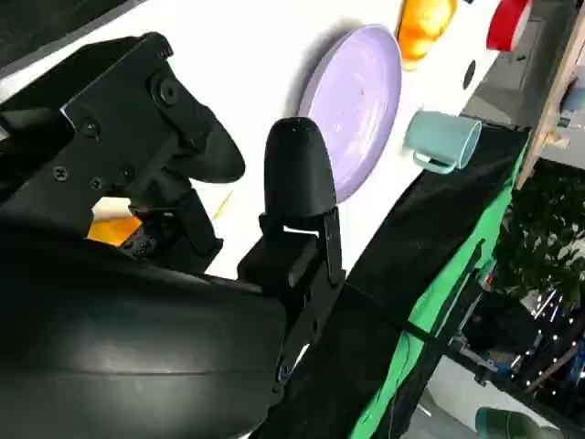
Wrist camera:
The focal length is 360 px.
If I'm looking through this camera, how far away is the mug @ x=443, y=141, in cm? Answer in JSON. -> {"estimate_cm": 54.4}
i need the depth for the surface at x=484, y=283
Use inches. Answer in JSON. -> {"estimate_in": 59.6}
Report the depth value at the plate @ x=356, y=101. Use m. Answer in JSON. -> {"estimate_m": 0.410}
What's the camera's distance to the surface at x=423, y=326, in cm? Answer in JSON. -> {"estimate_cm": 90.2}
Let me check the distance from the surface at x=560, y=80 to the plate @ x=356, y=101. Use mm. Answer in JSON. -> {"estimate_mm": 1716}
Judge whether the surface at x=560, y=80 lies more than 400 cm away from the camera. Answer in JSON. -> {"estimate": false}
